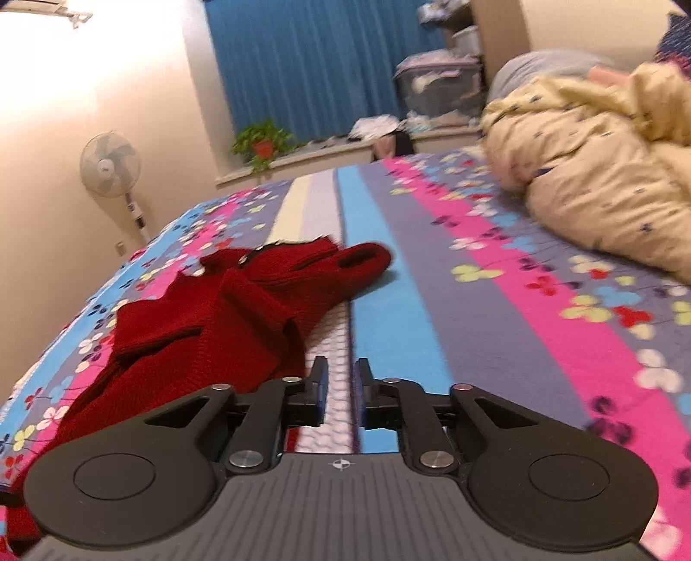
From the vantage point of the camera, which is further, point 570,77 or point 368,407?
point 570,77

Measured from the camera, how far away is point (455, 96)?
1.747 metres

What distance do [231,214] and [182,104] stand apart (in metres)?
1.191

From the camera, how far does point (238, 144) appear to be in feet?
6.619

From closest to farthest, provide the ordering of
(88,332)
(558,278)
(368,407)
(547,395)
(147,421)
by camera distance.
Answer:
(147,421) < (368,407) < (547,395) < (558,278) < (88,332)

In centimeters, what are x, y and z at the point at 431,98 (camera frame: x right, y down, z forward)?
(57.5, -122.8, 177.4)

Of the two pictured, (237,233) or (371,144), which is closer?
(237,233)

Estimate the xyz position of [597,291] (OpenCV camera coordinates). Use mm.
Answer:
(387, 4, 377)

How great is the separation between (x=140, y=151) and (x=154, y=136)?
149 millimetres

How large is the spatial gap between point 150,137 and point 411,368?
2.216 metres

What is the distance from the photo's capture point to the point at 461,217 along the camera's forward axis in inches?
28.00

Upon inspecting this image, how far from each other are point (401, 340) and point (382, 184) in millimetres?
817

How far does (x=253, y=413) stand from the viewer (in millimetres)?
75

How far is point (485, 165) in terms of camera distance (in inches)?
44.11

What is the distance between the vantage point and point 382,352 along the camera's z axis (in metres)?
0.379

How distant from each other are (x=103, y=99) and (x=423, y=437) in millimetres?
2618

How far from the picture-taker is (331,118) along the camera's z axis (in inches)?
91.41

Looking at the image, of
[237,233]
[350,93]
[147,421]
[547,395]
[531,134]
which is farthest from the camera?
[350,93]

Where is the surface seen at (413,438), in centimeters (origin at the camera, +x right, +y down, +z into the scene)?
(1.6, 3.3, 6.4)

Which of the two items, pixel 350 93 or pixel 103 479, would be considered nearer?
pixel 103 479

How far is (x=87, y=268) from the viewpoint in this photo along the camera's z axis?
1.536m

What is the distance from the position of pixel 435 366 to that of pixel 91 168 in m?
2.161

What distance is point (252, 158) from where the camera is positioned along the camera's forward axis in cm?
204.6
